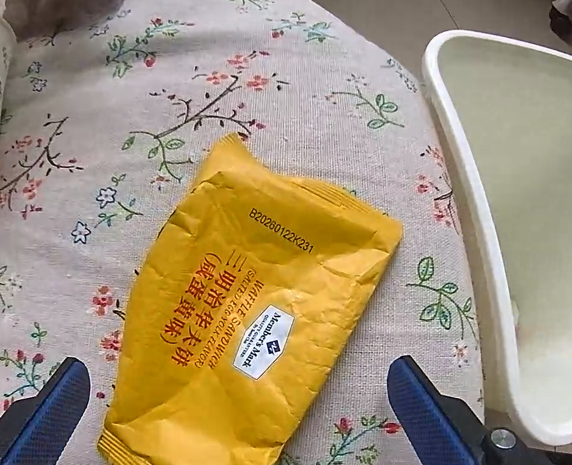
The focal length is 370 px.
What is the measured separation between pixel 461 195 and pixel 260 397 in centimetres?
11.8

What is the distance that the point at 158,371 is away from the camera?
0.368 feet

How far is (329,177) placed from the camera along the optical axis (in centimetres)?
14.6

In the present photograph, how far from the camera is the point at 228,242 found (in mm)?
124

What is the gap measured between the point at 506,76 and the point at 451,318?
176 mm

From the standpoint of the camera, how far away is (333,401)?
0.120m

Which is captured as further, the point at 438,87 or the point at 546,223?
the point at 546,223

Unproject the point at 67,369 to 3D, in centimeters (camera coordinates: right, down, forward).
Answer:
(-6.3, 3.9, 8.9)

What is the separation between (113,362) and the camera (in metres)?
0.121

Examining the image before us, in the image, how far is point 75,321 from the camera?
0.412 feet

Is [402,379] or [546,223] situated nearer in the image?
[402,379]

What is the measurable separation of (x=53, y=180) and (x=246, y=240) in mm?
97

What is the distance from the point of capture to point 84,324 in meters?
0.125

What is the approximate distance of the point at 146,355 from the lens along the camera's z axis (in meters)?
0.112

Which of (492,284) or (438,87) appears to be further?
(438,87)

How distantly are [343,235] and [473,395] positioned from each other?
0.083 metres

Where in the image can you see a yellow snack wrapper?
(246,324)

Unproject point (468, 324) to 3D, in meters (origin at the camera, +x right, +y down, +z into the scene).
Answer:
(0.073, 0.035, 0.133)

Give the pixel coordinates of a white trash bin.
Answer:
[565, 227]
